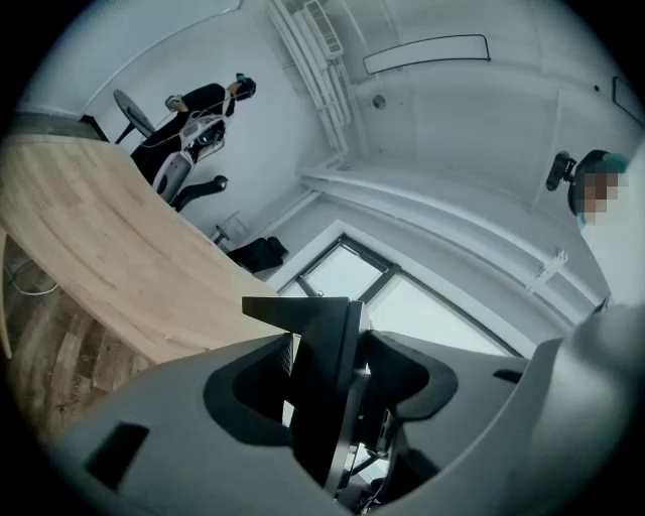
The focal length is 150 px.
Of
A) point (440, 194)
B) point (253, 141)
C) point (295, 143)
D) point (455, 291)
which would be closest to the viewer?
point (455, 291)

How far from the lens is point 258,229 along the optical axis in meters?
2.238

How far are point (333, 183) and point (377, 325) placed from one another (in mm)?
1879

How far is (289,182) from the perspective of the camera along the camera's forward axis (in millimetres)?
2455

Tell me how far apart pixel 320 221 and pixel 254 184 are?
1223 mm

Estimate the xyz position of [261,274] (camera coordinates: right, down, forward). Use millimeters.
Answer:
(-869, 214, 1933)

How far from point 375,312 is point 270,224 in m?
1.872

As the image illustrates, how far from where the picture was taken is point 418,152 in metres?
1.755

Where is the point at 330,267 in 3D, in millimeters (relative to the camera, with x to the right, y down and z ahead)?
(44, 121, 2047)

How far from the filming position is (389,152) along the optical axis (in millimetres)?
2135

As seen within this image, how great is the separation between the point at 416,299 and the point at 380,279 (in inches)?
16.90

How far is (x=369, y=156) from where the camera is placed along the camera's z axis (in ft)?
7.862

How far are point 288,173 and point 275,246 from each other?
4.384 ft

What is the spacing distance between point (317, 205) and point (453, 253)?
2018 mm

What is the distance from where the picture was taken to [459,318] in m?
1.113

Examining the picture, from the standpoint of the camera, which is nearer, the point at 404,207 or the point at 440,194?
the point at 404,207

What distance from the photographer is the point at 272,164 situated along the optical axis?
2135mm

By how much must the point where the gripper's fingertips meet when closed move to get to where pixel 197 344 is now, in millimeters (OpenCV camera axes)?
(-319, 152, 162)

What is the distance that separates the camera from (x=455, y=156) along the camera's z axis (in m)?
1.390

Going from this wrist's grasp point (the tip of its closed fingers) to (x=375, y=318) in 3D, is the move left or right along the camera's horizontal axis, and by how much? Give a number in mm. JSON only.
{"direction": "right", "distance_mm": 487}

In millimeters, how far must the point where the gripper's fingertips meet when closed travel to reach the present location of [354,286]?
1688

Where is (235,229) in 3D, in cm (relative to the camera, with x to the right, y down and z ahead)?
(-146.4, -47.1, 220.9)

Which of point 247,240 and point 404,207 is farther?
point 247,240

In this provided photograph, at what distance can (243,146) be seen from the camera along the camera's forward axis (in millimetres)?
1739

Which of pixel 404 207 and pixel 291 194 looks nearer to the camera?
pixel 404 207

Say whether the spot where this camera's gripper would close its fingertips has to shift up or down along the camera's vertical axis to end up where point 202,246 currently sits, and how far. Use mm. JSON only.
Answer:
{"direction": "up", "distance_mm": 116}

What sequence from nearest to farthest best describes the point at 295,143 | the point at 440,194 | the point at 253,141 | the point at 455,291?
the point at 455,291 → the point at 440,194 → the point at 253,141 → the point at 295,143
